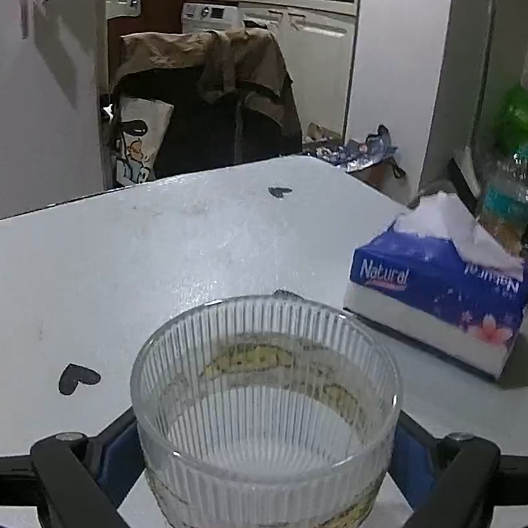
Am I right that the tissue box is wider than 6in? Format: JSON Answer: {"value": false}
